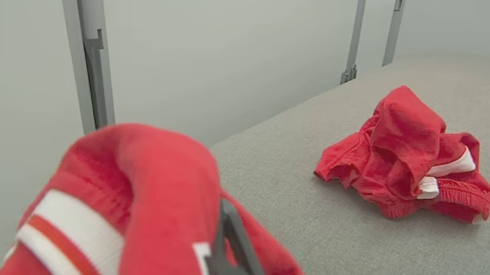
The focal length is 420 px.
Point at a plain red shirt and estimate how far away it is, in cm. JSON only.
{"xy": [404, 158], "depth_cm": 44.8}
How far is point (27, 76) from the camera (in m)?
0.653
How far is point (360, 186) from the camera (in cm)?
48.2
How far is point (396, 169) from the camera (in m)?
0.456
